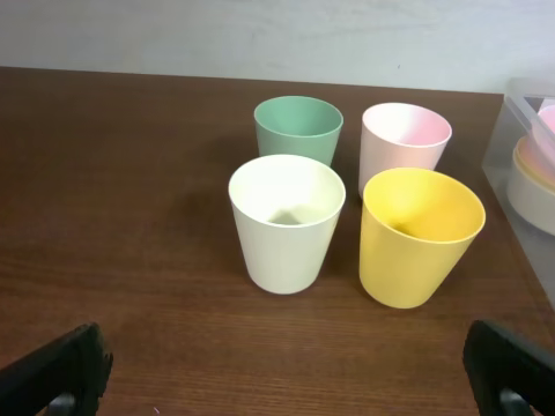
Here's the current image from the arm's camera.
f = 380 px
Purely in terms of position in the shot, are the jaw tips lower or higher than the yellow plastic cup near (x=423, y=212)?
Lower.
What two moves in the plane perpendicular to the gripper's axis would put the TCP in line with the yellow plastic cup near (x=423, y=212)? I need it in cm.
10.2 cm to the right and 5.6 cm down.
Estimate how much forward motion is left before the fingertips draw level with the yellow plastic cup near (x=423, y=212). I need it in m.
0.186 m.
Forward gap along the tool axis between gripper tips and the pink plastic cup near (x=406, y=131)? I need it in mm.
286 mm.
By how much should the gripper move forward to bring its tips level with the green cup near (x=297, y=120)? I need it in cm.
29.6 cm.
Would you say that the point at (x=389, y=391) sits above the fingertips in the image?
No.
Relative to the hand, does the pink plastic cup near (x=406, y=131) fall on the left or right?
Right.
